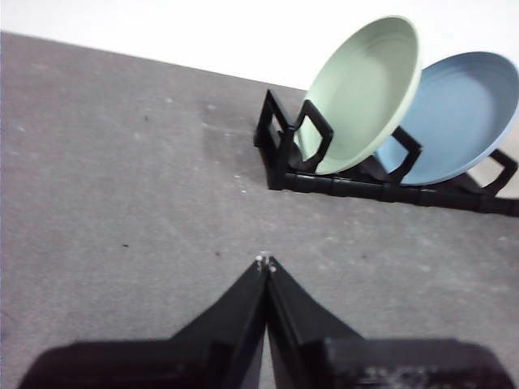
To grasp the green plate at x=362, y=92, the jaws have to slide right.
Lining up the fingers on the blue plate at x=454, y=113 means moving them 24.6 centimeters to the right and 0.2 centimeters up.
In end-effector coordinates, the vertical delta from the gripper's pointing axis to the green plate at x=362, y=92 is 3.0 centimeters up.
